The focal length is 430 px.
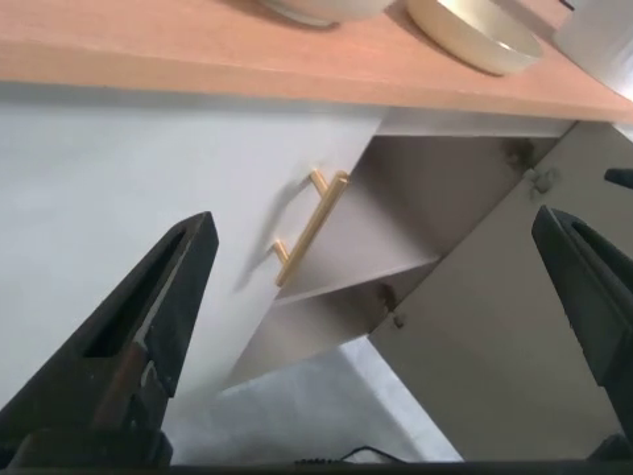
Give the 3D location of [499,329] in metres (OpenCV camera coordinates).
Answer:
(0.310, 0.156, 0.702)

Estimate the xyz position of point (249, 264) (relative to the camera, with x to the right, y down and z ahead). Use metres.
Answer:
(-0.062, 0.026, 0.409)

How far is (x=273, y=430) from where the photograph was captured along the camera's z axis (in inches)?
34.86

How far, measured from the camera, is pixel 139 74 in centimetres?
17.7

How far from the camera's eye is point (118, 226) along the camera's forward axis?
28.5cm

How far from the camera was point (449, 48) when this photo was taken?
348mm

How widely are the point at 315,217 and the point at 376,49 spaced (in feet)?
0.43

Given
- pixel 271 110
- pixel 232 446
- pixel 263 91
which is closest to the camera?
pixel 263 91

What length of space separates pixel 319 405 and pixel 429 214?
0.50 m

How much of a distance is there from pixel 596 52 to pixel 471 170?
0.23 m

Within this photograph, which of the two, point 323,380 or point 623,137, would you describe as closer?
point 623,137

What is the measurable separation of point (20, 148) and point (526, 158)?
599 mm

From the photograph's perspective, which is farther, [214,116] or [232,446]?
[232,446]

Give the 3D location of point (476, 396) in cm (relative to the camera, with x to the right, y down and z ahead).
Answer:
(30.1, 29.9, 77.6)

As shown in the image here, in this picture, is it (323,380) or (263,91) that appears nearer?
(263,91)

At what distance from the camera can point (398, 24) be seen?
349 millimetres

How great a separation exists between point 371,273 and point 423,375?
314mm

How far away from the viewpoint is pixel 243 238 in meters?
0.37

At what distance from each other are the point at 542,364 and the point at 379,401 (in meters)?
0.45

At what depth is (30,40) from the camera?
0.507 ft

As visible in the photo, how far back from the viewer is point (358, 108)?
0.31 metres

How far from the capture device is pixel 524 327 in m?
0.67

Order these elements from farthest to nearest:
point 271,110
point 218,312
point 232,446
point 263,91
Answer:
1. point 232,446
2. point 218,312
3. point 271,110
4. point 263,91
